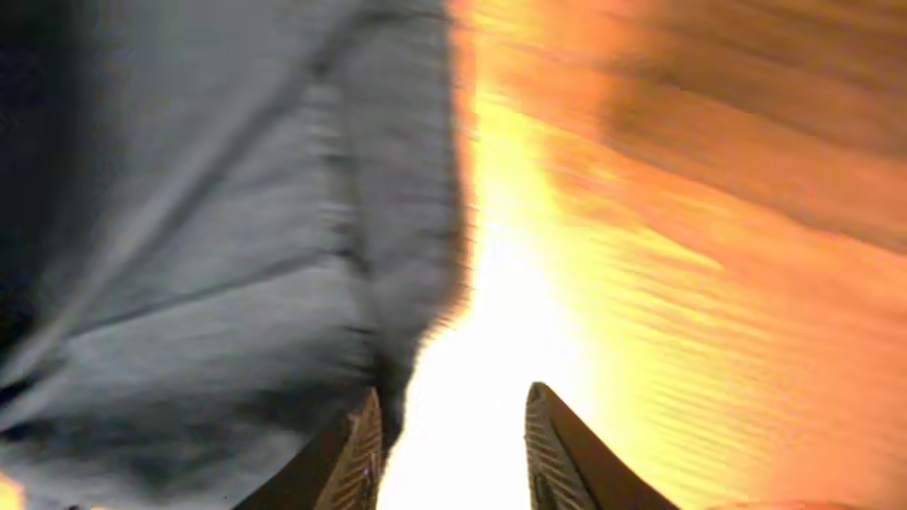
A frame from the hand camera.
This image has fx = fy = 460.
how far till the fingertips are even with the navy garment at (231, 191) ~10.8 cm
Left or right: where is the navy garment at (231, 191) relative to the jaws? left
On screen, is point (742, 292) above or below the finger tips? above
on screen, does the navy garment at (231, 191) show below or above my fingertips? above
